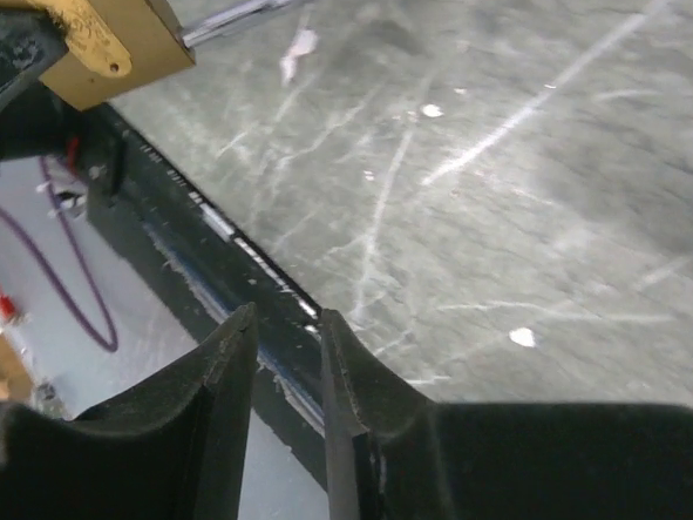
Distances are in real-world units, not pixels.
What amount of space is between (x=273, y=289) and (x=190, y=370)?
0.237 m

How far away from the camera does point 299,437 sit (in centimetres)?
35.1

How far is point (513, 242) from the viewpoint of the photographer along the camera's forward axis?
21.9 cm

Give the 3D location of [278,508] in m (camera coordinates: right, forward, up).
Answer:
(-0.054, 0.399, -0.196)

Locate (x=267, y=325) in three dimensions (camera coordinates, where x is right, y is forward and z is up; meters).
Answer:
(-0.054, 0.344, -0.045)

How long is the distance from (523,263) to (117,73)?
0.173 m

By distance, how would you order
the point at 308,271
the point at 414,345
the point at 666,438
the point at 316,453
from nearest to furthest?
1. the point at 666,438
2. the point at 414,345
3. the point at 308,271
4. the point at 316,453

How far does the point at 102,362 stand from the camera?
55.8 centimetres

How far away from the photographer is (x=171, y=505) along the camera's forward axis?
0.199 ft

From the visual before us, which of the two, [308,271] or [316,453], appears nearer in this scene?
[308,271]

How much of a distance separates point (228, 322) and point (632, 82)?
0.506ft

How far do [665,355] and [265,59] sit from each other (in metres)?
0.230

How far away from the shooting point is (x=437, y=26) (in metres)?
0.210

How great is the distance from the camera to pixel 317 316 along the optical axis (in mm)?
309

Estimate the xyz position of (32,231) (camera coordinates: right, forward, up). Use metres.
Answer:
(-0.381, 0.584, 0.034)

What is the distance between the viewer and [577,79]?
185mm

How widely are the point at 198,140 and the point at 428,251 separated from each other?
18.0 cm

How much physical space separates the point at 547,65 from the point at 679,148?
0.172 feet

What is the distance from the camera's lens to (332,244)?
28.4 cm

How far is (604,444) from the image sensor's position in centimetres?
3.3

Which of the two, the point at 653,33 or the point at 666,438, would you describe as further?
the point at 653,33

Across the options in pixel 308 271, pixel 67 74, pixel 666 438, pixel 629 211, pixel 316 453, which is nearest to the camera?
pixel 666 438
